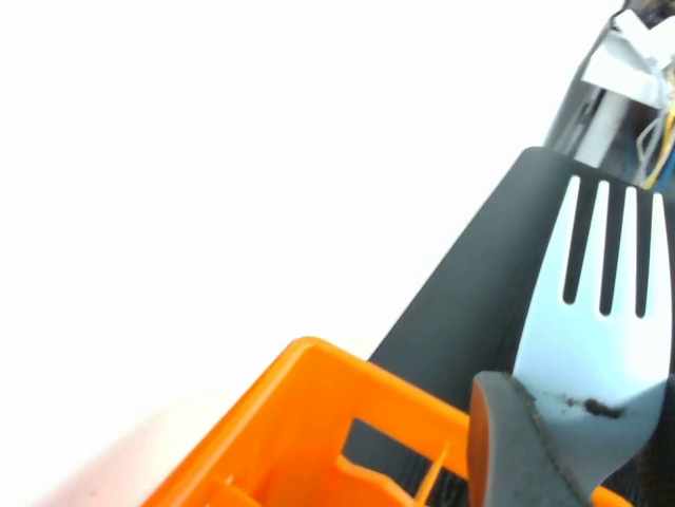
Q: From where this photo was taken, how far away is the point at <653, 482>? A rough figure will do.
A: About 109mm.
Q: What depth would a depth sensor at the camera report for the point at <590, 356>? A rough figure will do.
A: About 111mm.
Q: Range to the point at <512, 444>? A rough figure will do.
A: About 85mm.
